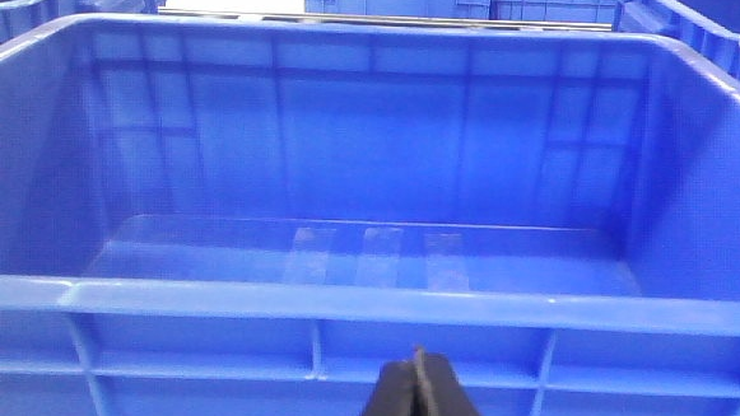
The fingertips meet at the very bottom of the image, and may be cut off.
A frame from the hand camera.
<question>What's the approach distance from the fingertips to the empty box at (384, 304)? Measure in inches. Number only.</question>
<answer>2.0</answer>
